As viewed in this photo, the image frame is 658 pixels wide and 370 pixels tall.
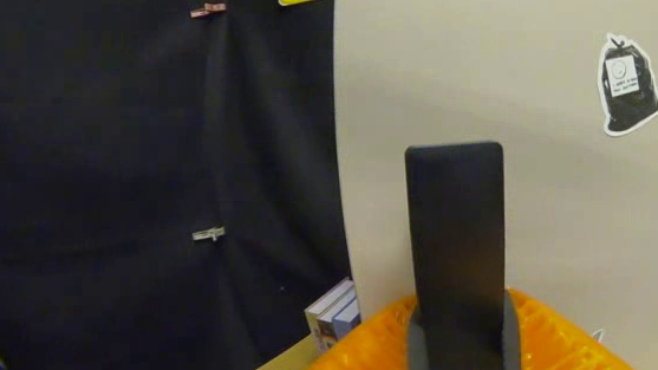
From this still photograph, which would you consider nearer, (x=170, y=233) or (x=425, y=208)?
(x=425, y=208)

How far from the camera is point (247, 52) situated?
35.09 inches

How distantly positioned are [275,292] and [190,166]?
41.2 centimetres

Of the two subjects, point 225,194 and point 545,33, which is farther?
point 225,194

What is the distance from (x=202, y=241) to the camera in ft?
3.10

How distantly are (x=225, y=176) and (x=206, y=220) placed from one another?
134 mm

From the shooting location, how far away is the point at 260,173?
0.93 meters

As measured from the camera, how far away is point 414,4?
0.420 ft

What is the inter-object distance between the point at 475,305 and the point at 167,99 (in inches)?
35.32

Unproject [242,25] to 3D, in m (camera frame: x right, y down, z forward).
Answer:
(-0.246, -0.434, 0.891)

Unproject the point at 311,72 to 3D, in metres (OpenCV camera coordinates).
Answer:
(-0.049, -0.273, 0.817)

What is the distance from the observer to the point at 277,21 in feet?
2.76

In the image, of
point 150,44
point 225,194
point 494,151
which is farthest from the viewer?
point 225,194

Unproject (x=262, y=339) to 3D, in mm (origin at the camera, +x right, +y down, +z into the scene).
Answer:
(-229, 507, 1041)

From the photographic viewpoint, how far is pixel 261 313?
1.02 meters

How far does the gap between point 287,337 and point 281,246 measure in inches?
12.39

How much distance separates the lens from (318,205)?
868mm

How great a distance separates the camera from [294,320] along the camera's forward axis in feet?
3.23

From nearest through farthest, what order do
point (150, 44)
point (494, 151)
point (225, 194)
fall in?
point (494, 151), point (150, 44), point (225, 194)

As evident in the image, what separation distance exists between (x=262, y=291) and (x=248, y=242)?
0.501 ft

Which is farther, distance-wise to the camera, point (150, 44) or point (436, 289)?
point (150, 44)

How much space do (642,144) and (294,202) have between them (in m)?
0.81

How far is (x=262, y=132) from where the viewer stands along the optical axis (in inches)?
35.57
